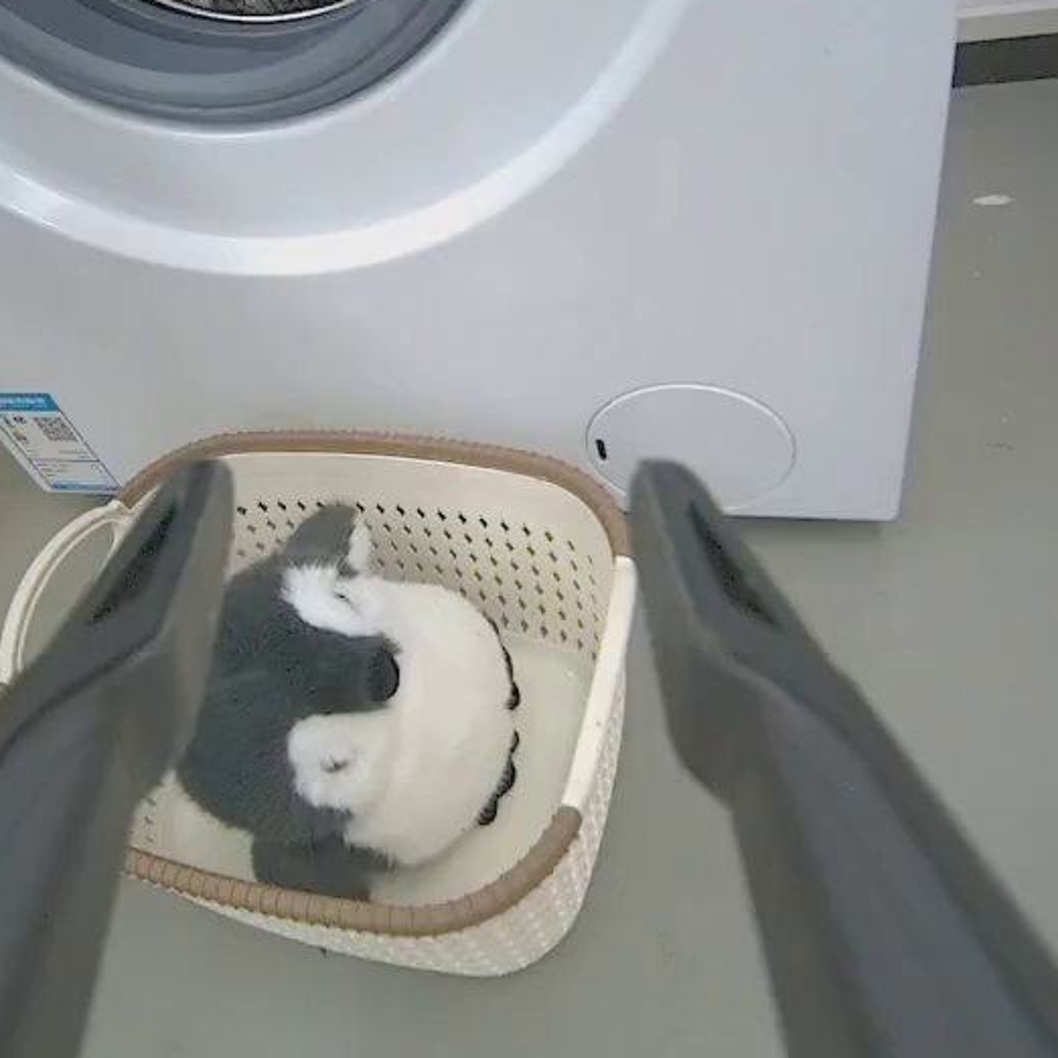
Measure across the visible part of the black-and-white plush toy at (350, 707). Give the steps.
True span ≈ 15.4 cm
Edge pixels: (222, 819), (470, 605)
Span in the image = √((470 - 222)² + (819 - 605)²) = 328 px
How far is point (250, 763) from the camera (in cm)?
40.9
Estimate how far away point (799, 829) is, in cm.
7.3
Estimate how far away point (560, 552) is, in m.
0.529
